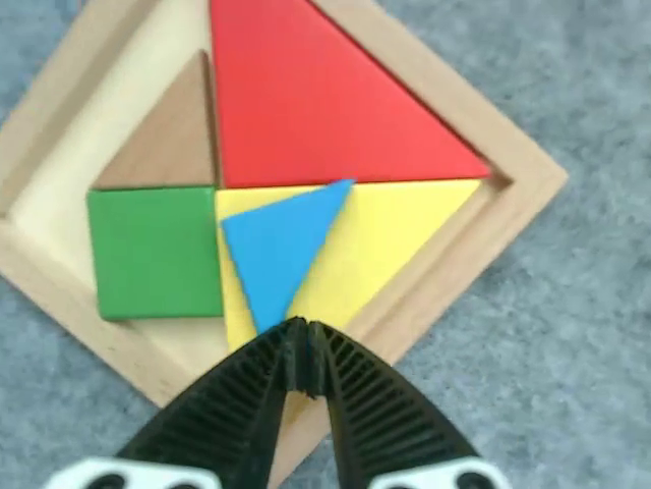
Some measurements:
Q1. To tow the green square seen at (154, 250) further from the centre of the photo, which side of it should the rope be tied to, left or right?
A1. left

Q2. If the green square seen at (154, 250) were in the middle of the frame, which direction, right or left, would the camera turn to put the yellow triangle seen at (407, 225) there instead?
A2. right

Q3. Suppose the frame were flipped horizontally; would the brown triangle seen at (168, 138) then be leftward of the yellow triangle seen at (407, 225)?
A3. no

